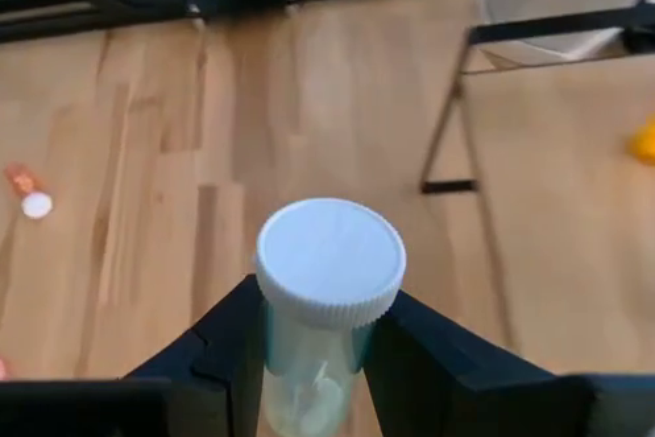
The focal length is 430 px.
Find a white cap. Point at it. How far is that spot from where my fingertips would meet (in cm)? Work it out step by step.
Where the fingertips would meet: pixel (316, 289), depth ≈ 10.9 cm
White cap: pixel (332, 254), depth ≈ 7.8 cm
Forward = object depth − fingertip depth = 7.8 − 10.9 = -3.1 cm
Right of the fingertips ≈ 0.0 cm
Down from the fingertips ≈ -1.2 cm
Distance = √(forward² + right² + down²) = √((-3.1)² + 0.0² + (-1.2)²) = 3.3 cm
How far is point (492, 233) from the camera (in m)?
0.209
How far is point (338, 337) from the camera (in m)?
0.079
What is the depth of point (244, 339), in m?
0.071
